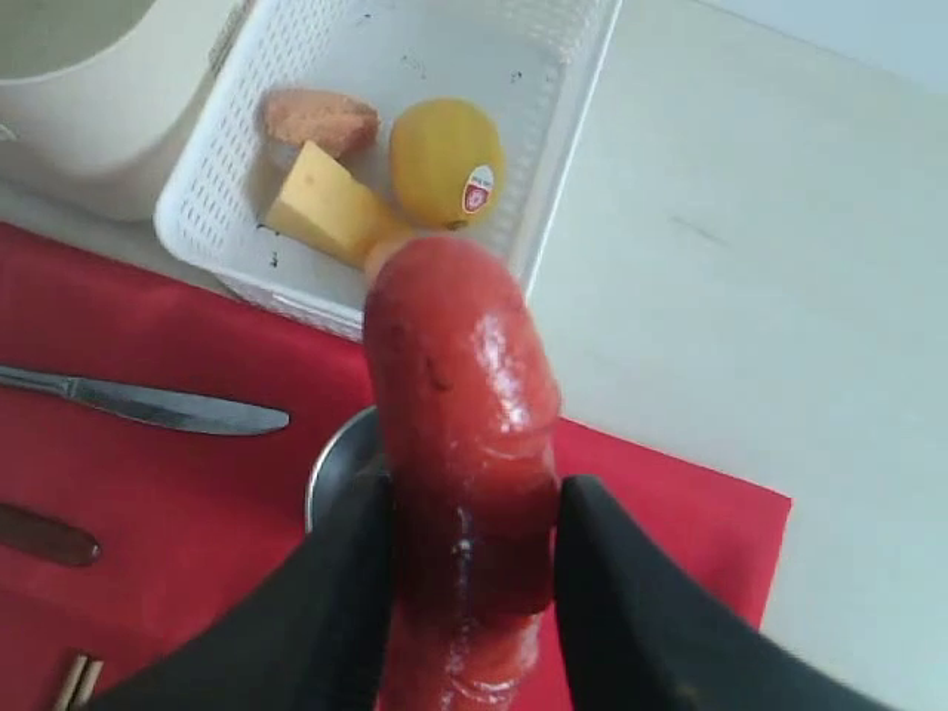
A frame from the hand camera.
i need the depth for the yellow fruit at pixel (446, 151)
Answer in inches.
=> It's roughly 13.3in from the lens.
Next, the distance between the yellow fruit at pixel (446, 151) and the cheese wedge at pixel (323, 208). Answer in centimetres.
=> Somewhere around 6.3cm.
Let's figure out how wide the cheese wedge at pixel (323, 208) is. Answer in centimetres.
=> My estimate is 5.0cm.
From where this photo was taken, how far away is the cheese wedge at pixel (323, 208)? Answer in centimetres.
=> 33.9cm from the camera.
